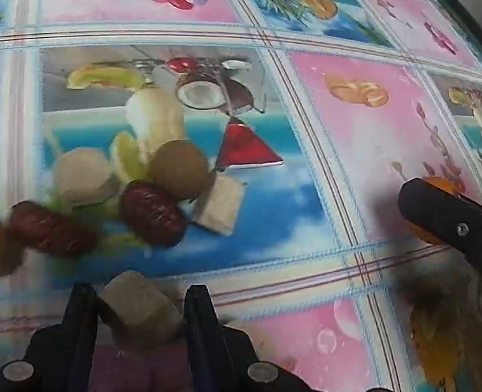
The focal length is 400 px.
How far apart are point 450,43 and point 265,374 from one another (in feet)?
1.36

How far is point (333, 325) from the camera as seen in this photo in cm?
16.0

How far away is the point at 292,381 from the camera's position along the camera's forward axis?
0.08 m

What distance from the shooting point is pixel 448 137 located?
26.6 centimetres

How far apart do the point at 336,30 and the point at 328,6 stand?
0.125ft

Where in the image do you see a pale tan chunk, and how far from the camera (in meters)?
[140, 316], 0.105 meters

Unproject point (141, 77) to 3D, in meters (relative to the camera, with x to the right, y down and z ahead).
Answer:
(-0.048, -0.059, 0.190)

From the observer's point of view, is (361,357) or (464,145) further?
(464,145)

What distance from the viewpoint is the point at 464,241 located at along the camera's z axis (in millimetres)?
140

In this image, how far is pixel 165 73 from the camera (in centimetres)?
19.7

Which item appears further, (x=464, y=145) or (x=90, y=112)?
(x=464, y=145)

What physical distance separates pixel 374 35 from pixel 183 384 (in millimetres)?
294

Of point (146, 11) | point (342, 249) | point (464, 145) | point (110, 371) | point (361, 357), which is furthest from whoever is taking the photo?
point (464, 145)

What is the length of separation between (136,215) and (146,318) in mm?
45

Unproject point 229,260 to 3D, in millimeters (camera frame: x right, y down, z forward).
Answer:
(-4, 25, 158)

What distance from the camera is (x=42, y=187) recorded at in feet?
0.47

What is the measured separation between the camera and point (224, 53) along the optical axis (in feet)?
0.72

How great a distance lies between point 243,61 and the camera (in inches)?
8.73
